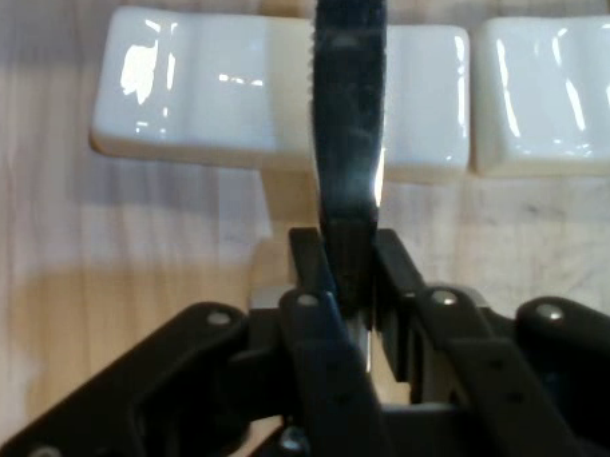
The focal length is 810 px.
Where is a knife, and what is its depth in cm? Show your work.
Pixel: (348, 92)
Edges: (314, 64), (385, 66)
Apparent size = √((385 - 314)² + (66 - 64)²) = 71 px
Real size ≈ 1.4 cm
Distance = focal length · real size / apparent size = 810 · 1.4 / 71 = 16.0 cm
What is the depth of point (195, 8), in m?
0.255
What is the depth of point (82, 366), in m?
0.239
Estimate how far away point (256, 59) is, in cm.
23.2
